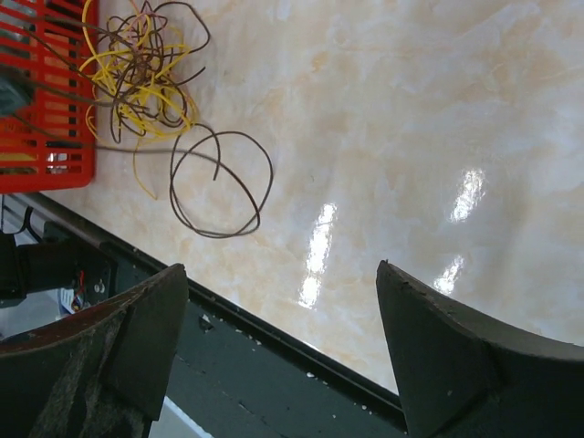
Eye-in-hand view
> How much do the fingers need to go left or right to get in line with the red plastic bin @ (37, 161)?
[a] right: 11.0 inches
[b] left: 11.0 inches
[b] left: 11.0 inches
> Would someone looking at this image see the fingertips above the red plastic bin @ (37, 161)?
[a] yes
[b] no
[b] no
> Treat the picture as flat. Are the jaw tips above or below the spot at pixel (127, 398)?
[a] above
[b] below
[a] above
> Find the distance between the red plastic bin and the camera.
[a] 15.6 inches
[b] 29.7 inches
[a] 15.6 inches
